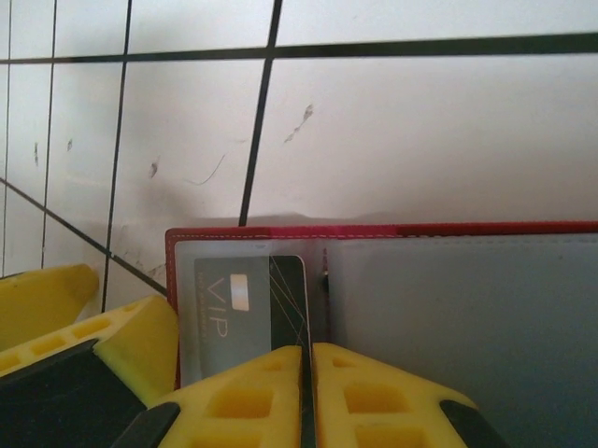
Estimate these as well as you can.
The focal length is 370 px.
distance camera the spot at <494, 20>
7.8 centimeters
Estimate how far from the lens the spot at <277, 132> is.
11.8 centimeters
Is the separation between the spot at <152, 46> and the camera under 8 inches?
yes
